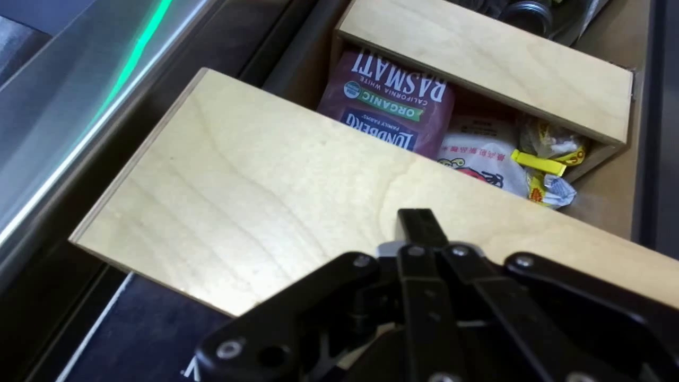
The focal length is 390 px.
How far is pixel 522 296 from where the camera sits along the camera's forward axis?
0.316 feet

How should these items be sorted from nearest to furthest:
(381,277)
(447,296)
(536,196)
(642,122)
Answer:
(447,296)
(381,277)
(642,122)
(536,196)

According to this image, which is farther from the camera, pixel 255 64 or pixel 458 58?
pixel 458 58

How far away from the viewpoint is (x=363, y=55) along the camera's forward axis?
43.5 centimetres

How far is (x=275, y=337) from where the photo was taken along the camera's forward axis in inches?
3.51

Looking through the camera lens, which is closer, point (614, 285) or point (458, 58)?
point (614, 285)

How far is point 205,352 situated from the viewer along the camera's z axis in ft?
0.27

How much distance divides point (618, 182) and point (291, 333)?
442 mm

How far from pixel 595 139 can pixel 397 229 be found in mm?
372

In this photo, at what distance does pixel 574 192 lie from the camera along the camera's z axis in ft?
1.57

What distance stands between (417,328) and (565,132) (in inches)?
17.30

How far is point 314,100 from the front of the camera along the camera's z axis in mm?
454

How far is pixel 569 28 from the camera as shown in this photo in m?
0.65

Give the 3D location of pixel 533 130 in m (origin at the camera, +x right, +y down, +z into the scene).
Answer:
(0.226, -0.073, 0.460)

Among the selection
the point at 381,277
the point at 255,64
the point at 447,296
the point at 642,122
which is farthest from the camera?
the point at 642,122

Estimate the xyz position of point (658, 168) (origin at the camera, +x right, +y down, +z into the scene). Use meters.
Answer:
(0.308, -0.023, 0.381)

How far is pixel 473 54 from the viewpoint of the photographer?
43.6 cm

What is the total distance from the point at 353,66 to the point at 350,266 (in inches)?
14.05

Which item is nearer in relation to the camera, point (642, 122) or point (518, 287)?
point (518, 287)

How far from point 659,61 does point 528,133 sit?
17.2 centimetres

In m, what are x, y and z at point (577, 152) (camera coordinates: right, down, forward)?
(0.270, -0.046, 0.446)

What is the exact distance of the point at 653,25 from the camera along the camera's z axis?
1.617 feet

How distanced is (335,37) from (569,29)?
45.5 cm
